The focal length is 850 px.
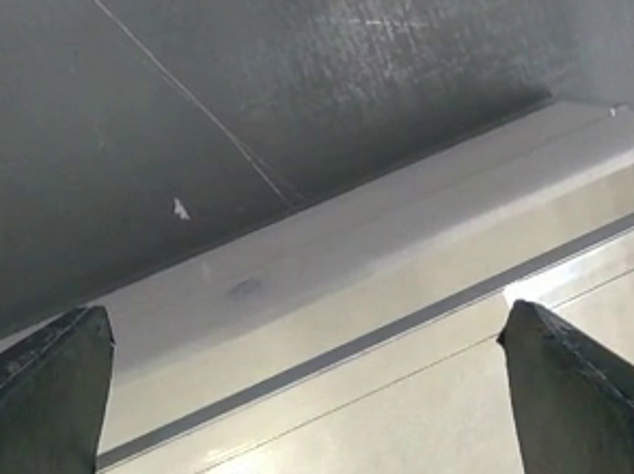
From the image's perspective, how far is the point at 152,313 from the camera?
0.769 ft

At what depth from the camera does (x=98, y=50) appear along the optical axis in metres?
0.222

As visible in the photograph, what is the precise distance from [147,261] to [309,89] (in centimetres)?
6.7

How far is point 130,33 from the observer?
22.3cm

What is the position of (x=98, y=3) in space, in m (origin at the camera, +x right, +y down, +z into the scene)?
(-0.058, -0.062, 0.219)

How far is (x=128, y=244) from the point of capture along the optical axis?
23.6 cm

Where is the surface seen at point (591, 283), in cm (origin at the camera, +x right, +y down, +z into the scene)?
(8.7, 1.5, 26.8)

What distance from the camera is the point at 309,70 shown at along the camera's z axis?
0.238 meters

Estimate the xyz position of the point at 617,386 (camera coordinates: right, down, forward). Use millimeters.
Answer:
(36, 18, 103)

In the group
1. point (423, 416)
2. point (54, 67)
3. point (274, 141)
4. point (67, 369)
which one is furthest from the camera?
point (423, 416)

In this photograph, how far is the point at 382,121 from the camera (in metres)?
0.247

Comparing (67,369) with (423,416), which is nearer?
(67,369)

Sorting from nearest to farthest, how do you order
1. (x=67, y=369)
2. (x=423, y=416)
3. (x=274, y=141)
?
(x=67, y=369)
(x=274, y=141)
(x=423, y=416)

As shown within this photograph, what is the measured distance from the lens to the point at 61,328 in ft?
0.422

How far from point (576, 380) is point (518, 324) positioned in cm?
3.2

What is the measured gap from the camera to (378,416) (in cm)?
25.8

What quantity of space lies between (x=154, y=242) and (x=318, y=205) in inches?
1.91

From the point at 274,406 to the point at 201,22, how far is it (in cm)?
11.1

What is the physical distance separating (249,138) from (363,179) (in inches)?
1.44

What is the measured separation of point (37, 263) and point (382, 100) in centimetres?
10.8

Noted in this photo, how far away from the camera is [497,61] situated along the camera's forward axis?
253 mm

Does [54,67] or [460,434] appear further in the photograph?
[460,434]

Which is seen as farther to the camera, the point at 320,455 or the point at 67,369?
the point at 320,455
